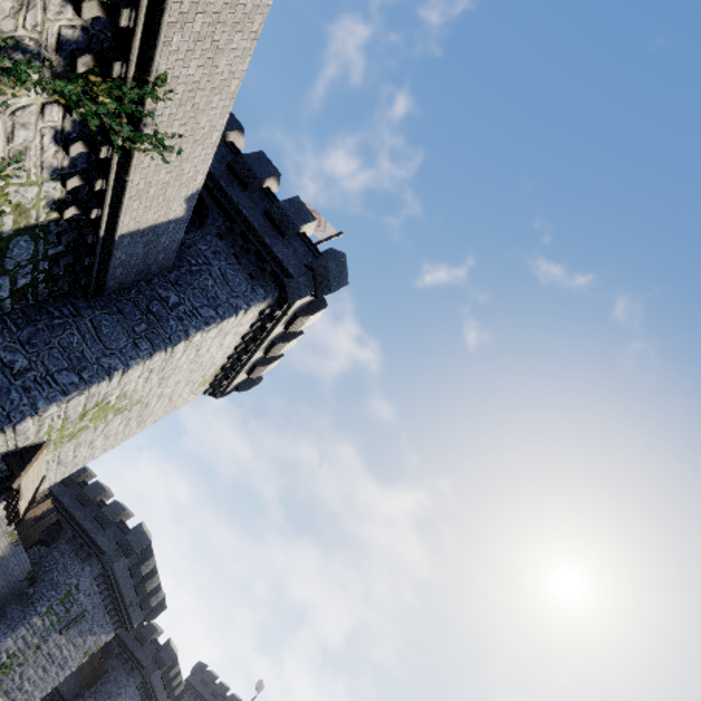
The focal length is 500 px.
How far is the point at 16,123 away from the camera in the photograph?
891cm

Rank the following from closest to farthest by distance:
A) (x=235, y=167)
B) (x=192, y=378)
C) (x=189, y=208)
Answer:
1. (x=189, y=208)
2. (x=235, y=167)
3. (x=192, y=378)

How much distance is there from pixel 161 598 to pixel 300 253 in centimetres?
3348

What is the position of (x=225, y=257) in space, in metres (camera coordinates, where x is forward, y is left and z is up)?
(18.48, 4.82, 3.51)

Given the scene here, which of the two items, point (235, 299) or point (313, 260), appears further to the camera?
point (313, 260)

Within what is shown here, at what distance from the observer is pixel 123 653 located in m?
46.1

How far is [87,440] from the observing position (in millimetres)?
18319

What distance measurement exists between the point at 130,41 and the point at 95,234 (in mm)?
5439

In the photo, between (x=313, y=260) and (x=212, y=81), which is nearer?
(x=212, y=81)

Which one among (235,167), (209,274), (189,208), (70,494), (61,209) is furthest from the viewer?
(70,494)

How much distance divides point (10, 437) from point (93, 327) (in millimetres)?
3759

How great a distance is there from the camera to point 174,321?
16195 millimetres

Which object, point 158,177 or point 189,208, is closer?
point 158,177

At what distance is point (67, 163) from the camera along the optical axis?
34.6 feet

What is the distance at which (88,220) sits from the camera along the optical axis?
41.4ft

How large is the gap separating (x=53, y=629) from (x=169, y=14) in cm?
3751

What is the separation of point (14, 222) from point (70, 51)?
4.32m

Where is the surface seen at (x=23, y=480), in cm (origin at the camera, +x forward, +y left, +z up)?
(1473, 1004, -396)

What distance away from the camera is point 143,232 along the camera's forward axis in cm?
1387

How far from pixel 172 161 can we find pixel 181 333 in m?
5.92

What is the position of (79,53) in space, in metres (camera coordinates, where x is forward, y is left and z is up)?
(8.50, 4.78, 5.20)

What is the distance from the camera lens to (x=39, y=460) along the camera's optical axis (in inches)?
617

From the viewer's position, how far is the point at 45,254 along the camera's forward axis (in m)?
12.6
